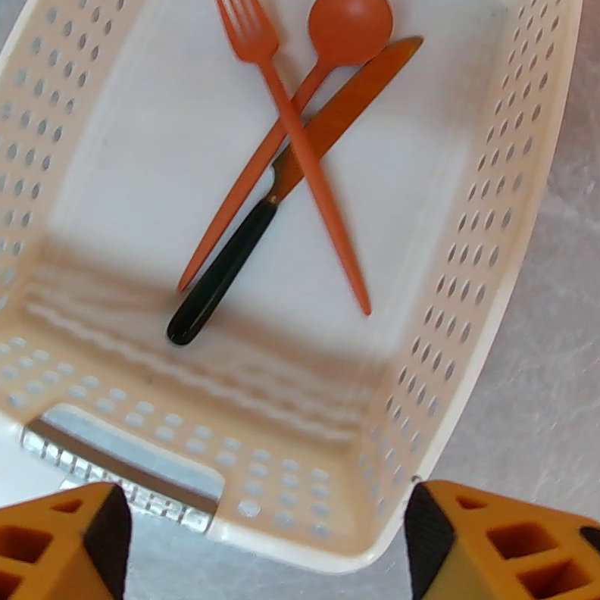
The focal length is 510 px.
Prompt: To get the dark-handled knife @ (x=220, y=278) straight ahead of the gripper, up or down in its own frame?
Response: down

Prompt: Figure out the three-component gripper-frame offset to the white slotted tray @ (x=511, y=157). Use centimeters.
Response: right: 9.8 cm / up: 3.1 cm / forward: 11.9 cm

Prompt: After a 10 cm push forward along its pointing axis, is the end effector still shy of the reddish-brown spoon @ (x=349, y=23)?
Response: yes

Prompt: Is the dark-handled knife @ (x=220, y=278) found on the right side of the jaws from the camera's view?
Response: no

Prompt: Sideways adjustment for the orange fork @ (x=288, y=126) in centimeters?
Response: right: 1.2 cm

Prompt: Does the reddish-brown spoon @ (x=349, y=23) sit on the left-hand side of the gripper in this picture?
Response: no

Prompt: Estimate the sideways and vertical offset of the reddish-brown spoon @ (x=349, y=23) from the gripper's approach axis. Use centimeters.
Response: right: 4.2 cm / up: 7.4 cm

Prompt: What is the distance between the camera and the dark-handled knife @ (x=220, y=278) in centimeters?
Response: 23.9 cm

